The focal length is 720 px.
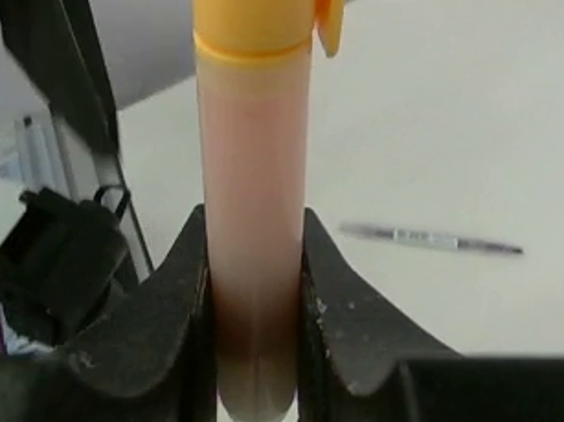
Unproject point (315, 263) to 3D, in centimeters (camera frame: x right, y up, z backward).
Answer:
(0.5, -0.8, -11.3)

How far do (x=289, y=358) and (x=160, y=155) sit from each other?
581 mm

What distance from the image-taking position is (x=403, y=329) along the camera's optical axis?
0.09 meters

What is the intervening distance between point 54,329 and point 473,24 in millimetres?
468

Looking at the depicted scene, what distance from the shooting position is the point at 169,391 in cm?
6.5

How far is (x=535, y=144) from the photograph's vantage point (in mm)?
577

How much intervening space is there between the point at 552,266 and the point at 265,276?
451 millimetres

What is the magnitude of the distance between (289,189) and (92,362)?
35mm

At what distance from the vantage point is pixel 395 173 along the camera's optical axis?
597 mm

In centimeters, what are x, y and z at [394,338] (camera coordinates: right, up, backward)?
(1.3, -1.4, -8.5)

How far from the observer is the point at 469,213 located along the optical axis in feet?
1.82

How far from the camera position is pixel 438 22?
2.269 feet

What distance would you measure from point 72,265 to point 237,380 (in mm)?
362

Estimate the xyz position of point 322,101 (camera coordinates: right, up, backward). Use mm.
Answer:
(38, 103, -667)

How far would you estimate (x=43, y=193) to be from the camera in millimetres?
468

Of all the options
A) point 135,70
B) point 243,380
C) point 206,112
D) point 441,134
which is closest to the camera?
point 206,112

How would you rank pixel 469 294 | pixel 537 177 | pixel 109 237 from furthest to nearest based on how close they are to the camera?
pixel 537 177 → pixel 469 294 → pixel 109 237

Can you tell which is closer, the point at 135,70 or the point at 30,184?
the point at 30,184

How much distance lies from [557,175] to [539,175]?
0.01 m

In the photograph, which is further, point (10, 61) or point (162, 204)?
point (10, 61)

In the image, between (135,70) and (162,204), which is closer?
(162,204)

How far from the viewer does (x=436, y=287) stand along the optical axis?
527 millimetres

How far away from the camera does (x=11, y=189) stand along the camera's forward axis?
1.518 feet
